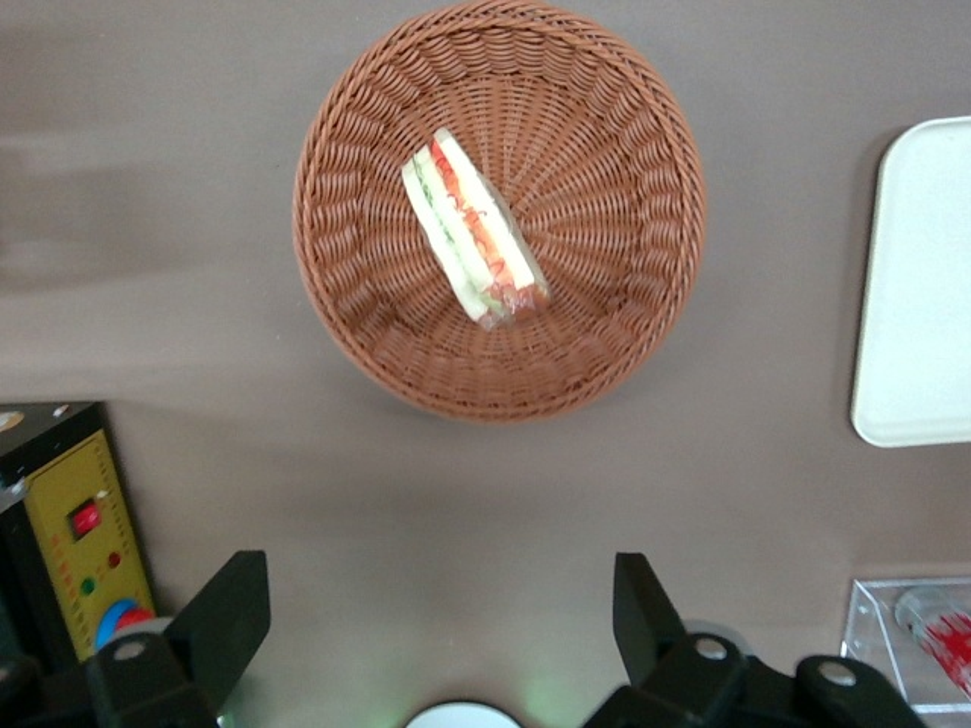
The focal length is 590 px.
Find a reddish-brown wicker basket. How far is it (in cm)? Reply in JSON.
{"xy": [606, 348], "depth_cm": 46.0}
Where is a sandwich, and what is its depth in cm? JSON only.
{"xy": [472, 229], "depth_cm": 37.4}
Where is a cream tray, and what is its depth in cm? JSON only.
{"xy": [918, 304], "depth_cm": 47.9}
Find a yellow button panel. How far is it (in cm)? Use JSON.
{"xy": [78, 533], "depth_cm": 48.7}
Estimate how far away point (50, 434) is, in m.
0.47
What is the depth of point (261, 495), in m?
0.56
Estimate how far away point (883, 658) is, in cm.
59.3
